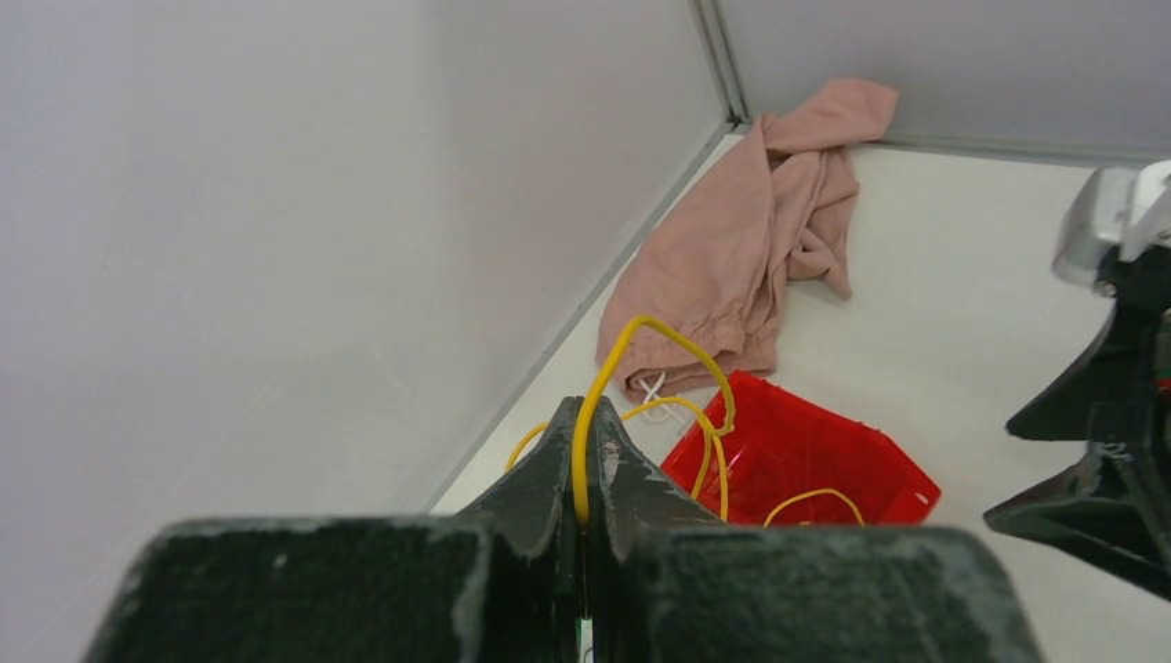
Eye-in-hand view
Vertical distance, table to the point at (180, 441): 264 mm.
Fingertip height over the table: 407 mm.
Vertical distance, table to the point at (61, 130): 475 mm.
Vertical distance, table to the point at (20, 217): 453 mm.
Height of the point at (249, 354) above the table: 273 mm.
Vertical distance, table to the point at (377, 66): 371 mm.
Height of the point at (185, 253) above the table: 367 mm.
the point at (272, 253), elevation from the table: 319 mm.
